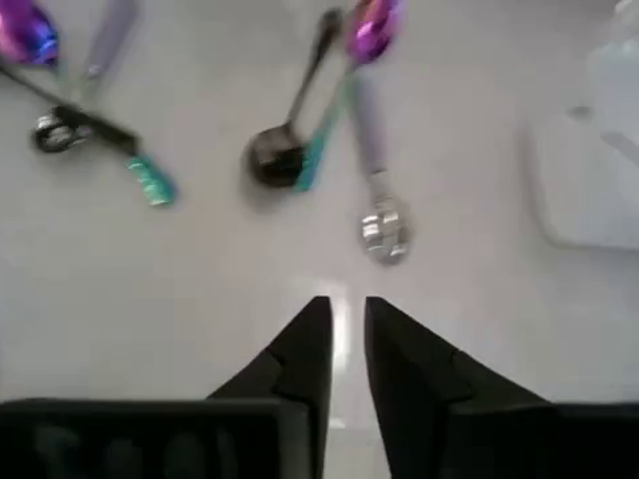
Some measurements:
pixel (172,37) depth from viewpoint (cm) ... 35
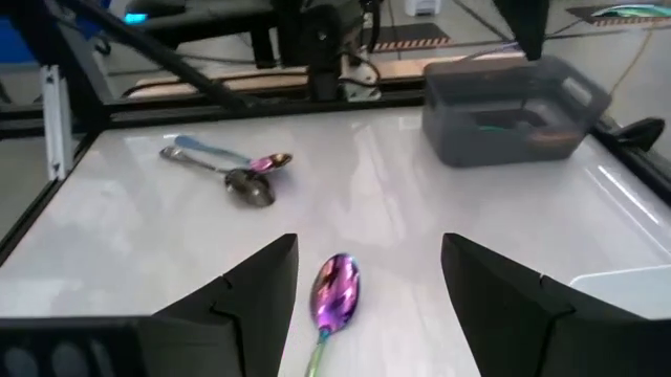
pixel (436,130) depth from viewpoint (cm) ... 43
